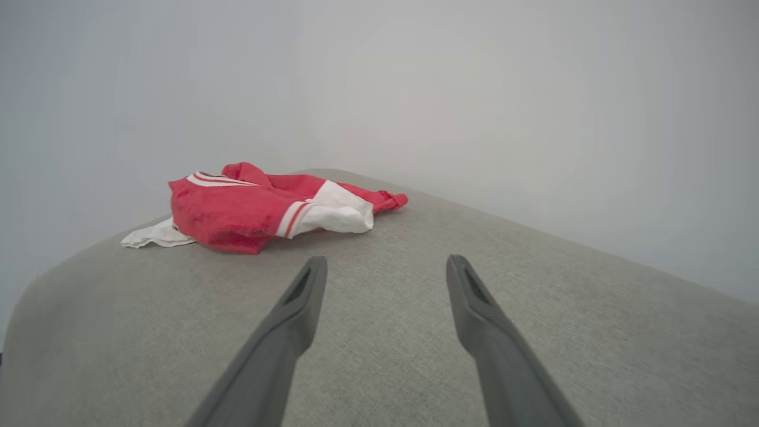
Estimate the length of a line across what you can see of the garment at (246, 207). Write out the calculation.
Actual size: about 23.1 cm
Edges: (171, 198), (373, 223)
Size in pixels = sqrt((373 - 171)^2 + (223 - 198)^2) = 204 px
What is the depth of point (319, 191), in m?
0.337
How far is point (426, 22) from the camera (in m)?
0.457
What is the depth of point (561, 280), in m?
0.270
